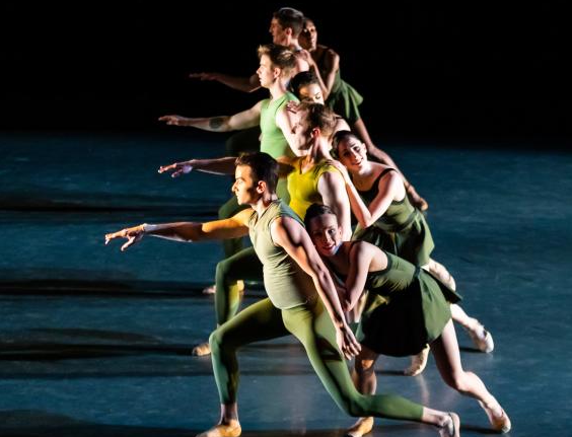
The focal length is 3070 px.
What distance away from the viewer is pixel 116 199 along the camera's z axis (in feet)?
73.2

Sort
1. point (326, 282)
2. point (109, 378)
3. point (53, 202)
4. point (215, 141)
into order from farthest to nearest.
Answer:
point (215, 141) > point (53, 202) > point (109, 378) > point (326, 282)

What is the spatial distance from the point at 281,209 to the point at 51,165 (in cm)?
1324

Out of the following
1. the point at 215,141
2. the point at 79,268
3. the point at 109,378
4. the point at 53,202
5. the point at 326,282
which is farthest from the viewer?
the point at 215,141

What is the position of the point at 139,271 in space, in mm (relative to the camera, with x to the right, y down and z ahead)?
(-871, 314, 18262)

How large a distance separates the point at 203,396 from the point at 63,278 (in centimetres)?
432

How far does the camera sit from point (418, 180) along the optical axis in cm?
2405

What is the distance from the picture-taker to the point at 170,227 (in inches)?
508

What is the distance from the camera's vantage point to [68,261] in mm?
18764

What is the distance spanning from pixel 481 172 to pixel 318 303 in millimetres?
12732

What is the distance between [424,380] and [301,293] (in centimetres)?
248

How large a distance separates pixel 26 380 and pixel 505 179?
10.3m

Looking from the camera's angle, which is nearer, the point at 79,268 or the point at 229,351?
the point at 229,351

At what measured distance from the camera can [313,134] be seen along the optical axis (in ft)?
43.2

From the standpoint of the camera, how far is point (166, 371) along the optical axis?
14499 millimetres

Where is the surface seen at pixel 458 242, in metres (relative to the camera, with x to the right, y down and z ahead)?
(1.11, 0.16, 19.68)

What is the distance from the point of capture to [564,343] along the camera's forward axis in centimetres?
1544

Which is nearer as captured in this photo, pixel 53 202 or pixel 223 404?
pixel 223 404

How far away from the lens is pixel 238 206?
15.7m

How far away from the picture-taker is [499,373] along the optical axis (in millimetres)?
14473

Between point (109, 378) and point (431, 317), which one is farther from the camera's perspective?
point (109, 378)

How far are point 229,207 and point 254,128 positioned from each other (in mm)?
1519

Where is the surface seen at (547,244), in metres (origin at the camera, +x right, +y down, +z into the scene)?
(1.67, 0.17, 19.65)
